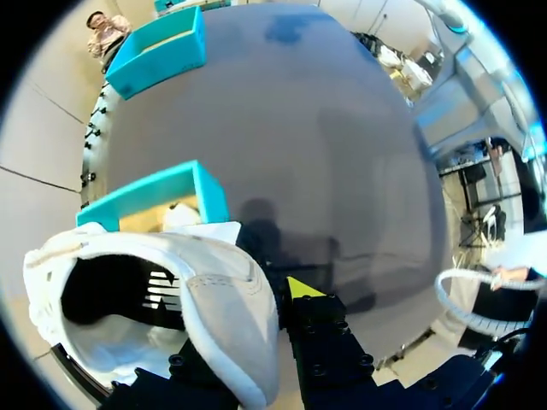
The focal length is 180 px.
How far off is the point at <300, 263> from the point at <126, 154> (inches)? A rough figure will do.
Somewhere around 20 inches.
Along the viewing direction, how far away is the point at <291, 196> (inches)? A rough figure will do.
That's 14 inches.
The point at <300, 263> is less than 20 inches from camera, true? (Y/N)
Y
